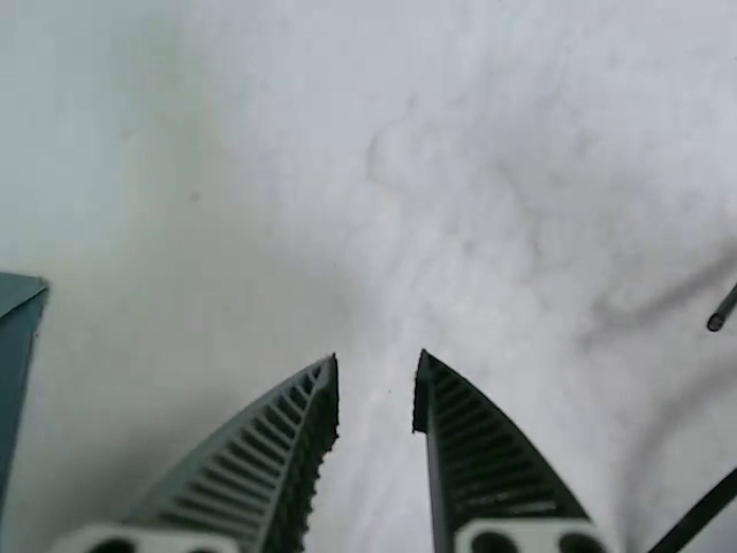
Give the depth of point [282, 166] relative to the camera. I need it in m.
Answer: 0.157 meters
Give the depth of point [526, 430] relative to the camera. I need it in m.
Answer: 0.145 meters
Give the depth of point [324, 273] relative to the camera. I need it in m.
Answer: 0.153 meters
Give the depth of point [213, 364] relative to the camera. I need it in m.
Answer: 0.154 meters
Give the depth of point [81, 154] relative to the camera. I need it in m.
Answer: 0.164 meters
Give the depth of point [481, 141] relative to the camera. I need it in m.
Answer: 0.152 meters
